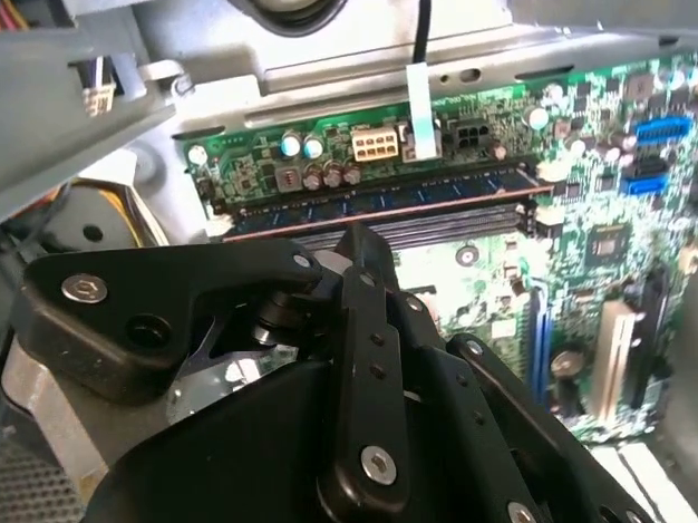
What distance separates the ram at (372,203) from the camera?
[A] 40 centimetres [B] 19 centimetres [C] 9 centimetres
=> B
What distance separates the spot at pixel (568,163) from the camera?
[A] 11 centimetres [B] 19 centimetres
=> B
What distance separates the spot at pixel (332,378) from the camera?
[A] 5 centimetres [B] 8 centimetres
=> B
